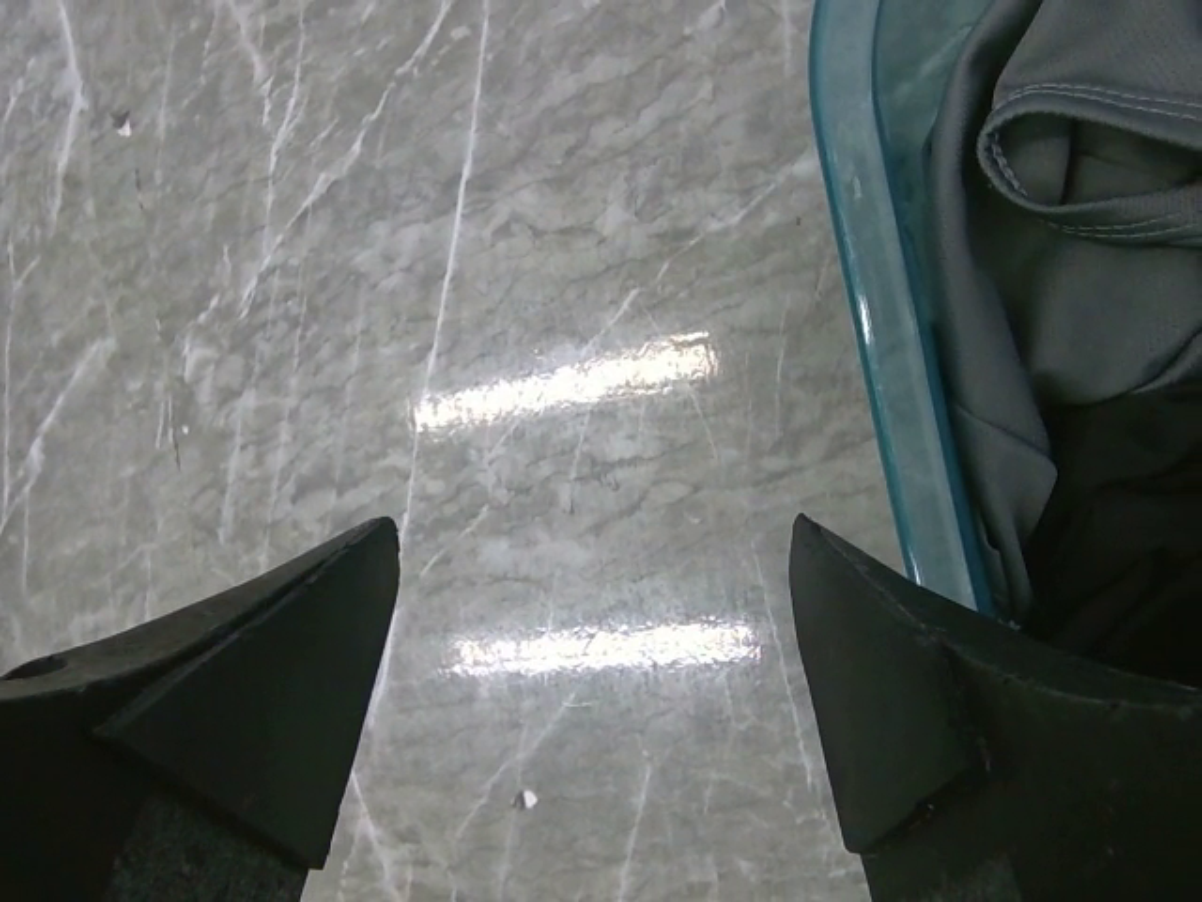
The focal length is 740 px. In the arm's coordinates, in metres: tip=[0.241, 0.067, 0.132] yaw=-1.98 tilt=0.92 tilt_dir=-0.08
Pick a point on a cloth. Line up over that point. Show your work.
Cloth: at (1065, 139)
Going straight down, the gripper lands at: (741, 491)
Offset right in the image ≈ 0.091 m
Offset up in the image ≈ 0.090 m
Image right, in the arm's axes = (cos(yaw), sin(yaw)) = (cos(-1.98), sin(-1.98)) = (-0.398, -0.917)
Image up, in the arm's axes = (-sin(yaw), cos(yaw)) = (0.917, -0.398)
Move = offset right * image right + offset up * image up = 0.091 * (-0.398, -0.917) + 0.090 * (0.917, -0.398) = (0.046, -0.119) m
Target = tip + move = (0.241, 0.067) + (0.046, -0.119) = (0.287, -0.052) m
Length of the move = sqrt(0.046^2 + (-0.119)^2) = 0.128 m
Already lined up (within 0.02 m)? 0.128 >= 0.02, so no
